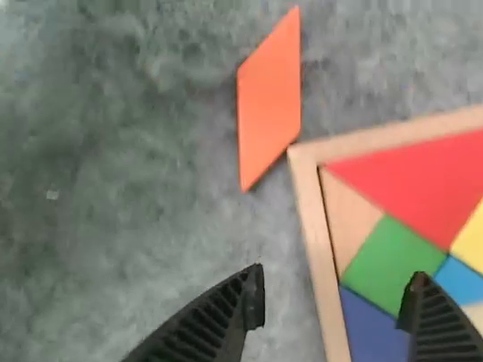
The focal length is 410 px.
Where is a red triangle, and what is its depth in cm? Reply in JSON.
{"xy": [430, 183], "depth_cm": 18.3}
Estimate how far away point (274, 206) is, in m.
0.185
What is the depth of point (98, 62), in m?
0.170
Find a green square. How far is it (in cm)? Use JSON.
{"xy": [392, 252], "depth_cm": 18.7}
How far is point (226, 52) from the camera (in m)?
0.177
